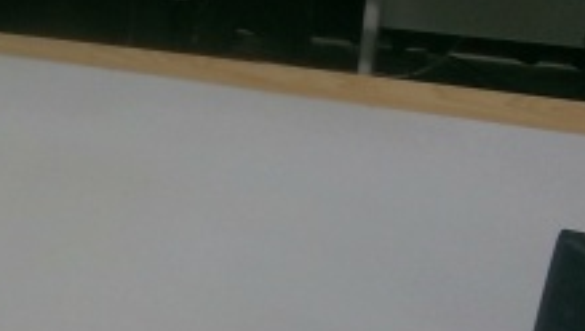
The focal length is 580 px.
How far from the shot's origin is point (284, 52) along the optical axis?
2028 mm

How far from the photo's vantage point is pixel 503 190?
32.1 cm

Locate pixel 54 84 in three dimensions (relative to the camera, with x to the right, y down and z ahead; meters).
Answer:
(-0.180, -0.063, 0.424)

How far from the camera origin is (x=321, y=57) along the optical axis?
1.96 meters

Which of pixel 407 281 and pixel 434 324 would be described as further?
pixel 407 281

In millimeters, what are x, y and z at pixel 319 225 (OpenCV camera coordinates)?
(12, 29, 287)

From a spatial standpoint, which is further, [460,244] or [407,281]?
[460,244]

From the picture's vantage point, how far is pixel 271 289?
24.6 cm

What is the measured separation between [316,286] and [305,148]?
119 millimetres

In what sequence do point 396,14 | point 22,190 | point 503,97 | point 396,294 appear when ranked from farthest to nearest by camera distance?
1. point 396,14
2. point 503,97
3. point 22,190
4. point 396,294

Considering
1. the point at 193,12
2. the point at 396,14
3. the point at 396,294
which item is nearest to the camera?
the point at 396,294

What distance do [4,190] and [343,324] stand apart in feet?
0.64

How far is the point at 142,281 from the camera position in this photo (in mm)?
244

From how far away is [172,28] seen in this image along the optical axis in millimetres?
1770

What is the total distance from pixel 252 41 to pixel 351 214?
187.2 cm

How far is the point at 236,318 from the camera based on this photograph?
0.23 m

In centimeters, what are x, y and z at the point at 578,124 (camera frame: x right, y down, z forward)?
(18.6, -2.6, 42.8)

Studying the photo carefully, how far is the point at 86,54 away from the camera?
0.53 meters

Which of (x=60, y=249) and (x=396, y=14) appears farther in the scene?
(x=396, y=14)

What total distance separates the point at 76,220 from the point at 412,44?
1.88 meters

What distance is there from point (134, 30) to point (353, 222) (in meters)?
1.43

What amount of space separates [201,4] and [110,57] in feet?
4.79

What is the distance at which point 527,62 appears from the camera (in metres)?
2.06
